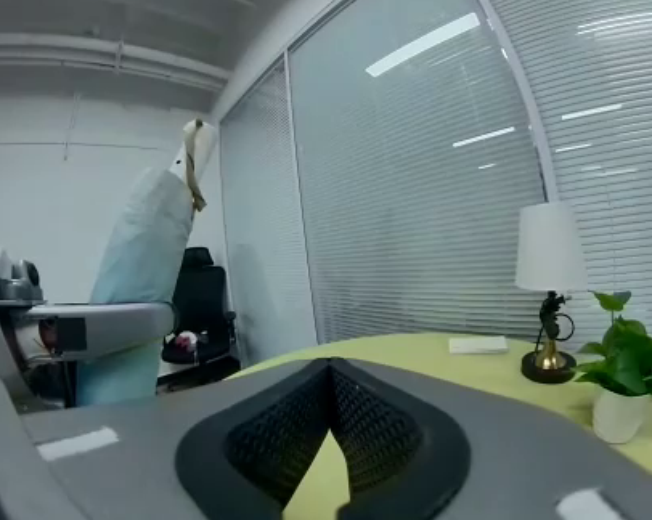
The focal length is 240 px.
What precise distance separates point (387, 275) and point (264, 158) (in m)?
1.140

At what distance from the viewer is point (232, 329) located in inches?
72.70

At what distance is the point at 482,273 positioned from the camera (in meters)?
0.717

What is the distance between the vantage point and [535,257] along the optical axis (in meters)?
0.397

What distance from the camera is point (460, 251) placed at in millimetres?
762

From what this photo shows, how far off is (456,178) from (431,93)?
1.122 feet

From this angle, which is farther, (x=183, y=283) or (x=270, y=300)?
(x=183, y=283)

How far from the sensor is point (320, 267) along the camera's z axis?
1.250 meters

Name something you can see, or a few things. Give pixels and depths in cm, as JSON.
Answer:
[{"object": "held umbrella", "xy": [146, 255], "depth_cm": 15.8}]

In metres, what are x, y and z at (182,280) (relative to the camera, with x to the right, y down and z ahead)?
(-1.223, 0.189, 1.917)

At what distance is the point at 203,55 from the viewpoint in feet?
6.120

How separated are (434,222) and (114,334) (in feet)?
2.884

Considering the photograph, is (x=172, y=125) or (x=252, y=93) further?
(x=172, y=125)

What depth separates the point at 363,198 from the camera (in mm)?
1012

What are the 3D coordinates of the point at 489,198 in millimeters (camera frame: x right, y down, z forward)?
(521, -188, 669)

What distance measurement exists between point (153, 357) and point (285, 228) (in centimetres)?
129.3

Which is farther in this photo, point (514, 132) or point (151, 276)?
point (514, 132)

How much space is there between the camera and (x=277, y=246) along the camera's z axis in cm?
150.8
